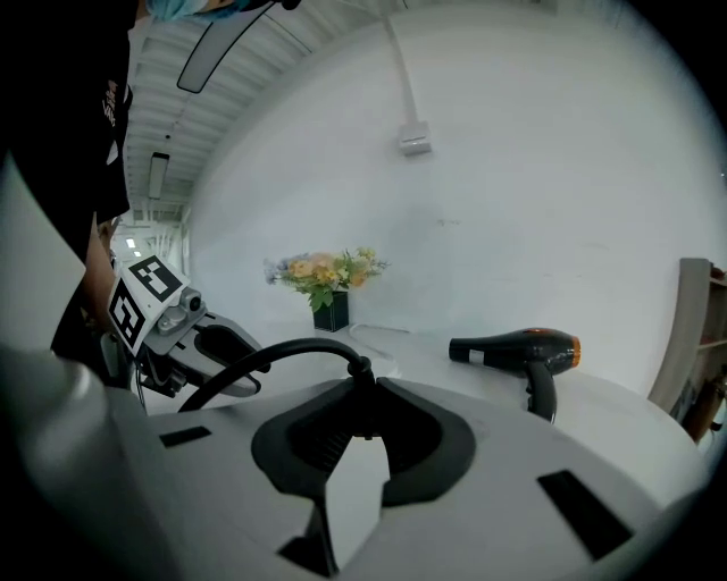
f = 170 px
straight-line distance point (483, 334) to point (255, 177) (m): 1.329
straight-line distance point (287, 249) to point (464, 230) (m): 0.679
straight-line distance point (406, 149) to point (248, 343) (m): 0.603
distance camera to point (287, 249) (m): 0.710
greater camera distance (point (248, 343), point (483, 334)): point (483, 334)
